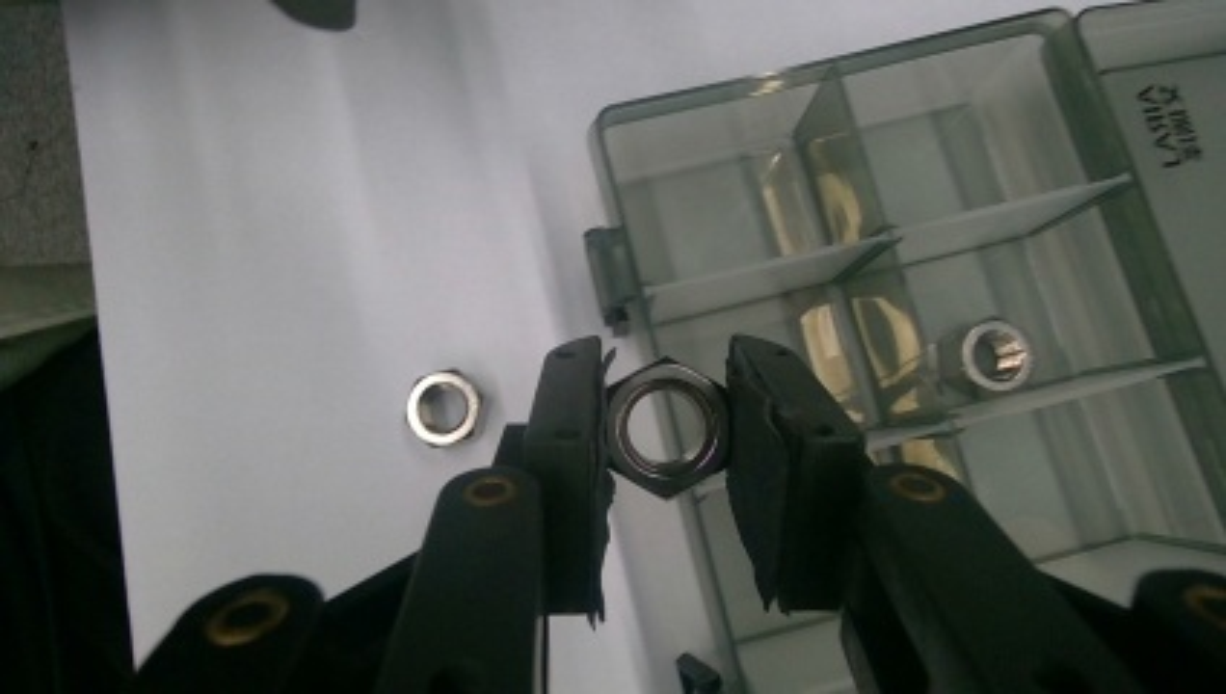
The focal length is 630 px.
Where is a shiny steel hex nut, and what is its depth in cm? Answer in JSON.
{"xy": [449, 380], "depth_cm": 18.2}
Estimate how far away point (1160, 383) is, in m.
0.183
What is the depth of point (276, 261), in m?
0.198
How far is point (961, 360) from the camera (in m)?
0.186
